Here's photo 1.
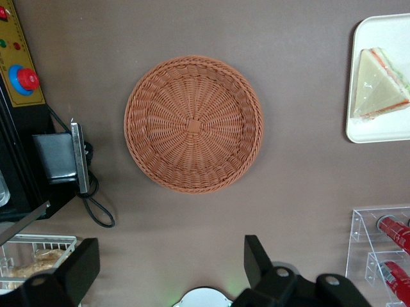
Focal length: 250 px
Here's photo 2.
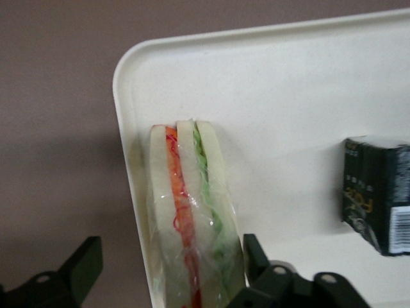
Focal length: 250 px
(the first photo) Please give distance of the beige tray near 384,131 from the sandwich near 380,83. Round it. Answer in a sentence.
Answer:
From the beige tray near 384,131 to the sandwich near 380,83 it is 12 cm.
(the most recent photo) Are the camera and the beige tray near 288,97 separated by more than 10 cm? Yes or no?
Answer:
Yes.
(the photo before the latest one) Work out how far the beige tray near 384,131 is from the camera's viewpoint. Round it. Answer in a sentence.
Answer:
The distance from the camera to the beige tray near 384,131 is 58 cm.
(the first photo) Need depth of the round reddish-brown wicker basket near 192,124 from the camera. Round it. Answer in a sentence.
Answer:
The depth of the round reddish-brown wicker basket near 192,124 is 57 cm.
